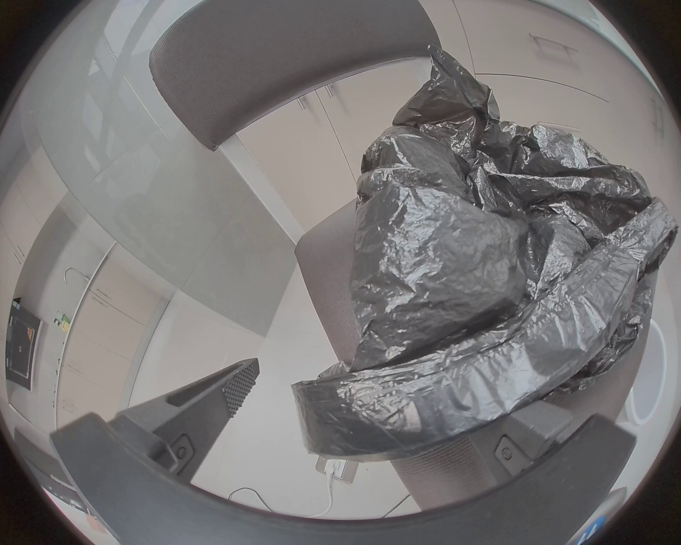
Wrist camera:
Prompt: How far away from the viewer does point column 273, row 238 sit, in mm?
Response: Looking through the camera, point column 273, row 238 is about 793 millimetres away.

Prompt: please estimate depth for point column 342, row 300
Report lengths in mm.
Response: The depth of point column 342, row 300 is 181 millimetres.

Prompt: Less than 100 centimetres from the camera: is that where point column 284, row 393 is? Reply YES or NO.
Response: YES.

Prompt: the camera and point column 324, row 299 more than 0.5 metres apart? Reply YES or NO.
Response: NO.

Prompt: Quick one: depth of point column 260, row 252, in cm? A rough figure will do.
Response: From where the picture was taken, point column 260, row 252 is about 73 centimetres away.

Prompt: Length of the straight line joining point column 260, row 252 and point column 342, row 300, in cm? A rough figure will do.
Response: Taking depth into account, point column 260, row 252 and point column 342, row 300 are 65 centimetres apart.

